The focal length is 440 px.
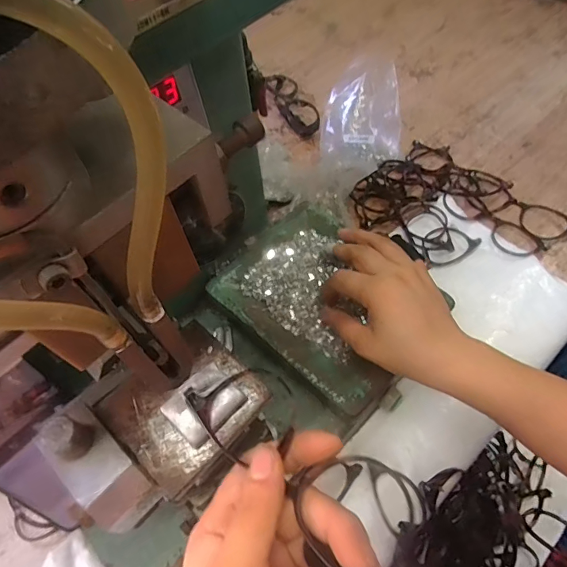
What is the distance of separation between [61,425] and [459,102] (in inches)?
31.21

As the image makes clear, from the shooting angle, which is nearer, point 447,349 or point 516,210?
point 447,349

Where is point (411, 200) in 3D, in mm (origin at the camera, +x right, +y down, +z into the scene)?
(169, -109, 584)

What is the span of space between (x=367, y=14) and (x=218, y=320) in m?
0.794

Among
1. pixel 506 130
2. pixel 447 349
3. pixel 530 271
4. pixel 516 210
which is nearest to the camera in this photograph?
pixel 447 349

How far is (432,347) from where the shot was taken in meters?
0.342

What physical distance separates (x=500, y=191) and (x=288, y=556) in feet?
1.932

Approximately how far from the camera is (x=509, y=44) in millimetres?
972

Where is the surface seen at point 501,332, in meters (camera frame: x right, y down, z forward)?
(0.241, 0.054, 0.490)

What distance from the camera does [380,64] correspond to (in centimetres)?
68.4

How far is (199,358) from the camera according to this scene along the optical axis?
0.277m

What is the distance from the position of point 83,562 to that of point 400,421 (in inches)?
12.12

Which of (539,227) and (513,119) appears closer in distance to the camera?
(539,227)

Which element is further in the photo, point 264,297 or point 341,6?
point 341,6

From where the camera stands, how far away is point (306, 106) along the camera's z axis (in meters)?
0.725

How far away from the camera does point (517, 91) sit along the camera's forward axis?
32.94 inches

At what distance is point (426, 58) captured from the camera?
0.853 metres

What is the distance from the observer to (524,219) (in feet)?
2.099

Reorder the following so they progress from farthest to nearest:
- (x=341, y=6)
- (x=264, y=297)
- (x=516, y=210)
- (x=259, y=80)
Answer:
(x=341, y=6), (x=516, y=210), (x=264, y=297), (x=259, y=80)

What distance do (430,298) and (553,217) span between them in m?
0.396

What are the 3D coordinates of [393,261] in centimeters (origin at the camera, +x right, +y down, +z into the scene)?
(9.5, -1.9, 38.6)

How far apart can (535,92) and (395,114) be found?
1.250ft

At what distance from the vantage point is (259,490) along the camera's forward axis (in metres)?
0.204
